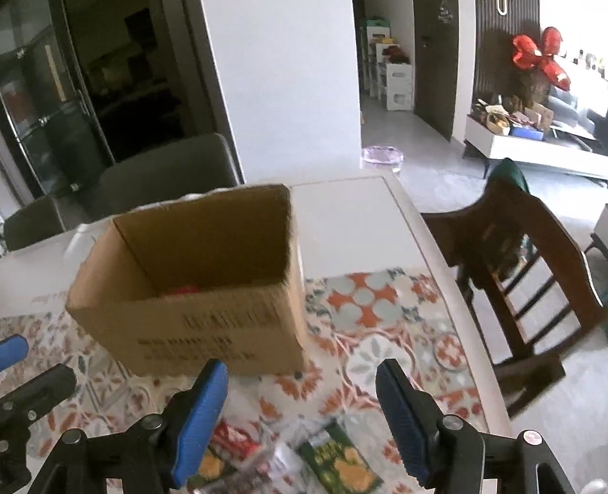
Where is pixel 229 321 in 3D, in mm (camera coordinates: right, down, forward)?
(-59, 58, 224)

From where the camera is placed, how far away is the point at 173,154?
0.625m

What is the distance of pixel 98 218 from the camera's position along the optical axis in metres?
1.588

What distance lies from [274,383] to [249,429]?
0.059 m

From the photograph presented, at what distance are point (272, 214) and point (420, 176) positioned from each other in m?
1.938

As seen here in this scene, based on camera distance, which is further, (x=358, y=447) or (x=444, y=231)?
(x=444, y=231)

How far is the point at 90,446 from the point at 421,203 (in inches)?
74.52

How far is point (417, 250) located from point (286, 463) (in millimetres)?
340

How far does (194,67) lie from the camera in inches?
45.27

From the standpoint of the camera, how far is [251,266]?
381 millimetres

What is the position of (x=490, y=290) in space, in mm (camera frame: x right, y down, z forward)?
(365, 74, 490)

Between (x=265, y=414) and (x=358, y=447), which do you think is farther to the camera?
(x=265, y=414)

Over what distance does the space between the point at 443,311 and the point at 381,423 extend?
0.165 meters

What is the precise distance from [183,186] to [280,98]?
0.768m

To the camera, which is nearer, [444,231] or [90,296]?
[90,296]

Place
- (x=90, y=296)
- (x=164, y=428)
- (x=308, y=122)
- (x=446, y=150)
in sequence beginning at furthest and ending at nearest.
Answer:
(x=446, y=150)
(x=308, y=122)
(x=90, y=296)
(x=164, y=428)

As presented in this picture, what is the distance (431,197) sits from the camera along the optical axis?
5.846 feet

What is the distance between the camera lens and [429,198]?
1768 millimetres

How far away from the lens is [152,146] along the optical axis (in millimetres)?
1609

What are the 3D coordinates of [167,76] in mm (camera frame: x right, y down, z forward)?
(-706, -930, 1257)

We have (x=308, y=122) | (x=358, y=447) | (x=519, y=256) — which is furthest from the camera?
(x=308, y=122)

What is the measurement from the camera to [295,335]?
0.803 ft

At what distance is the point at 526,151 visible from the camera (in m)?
1.691
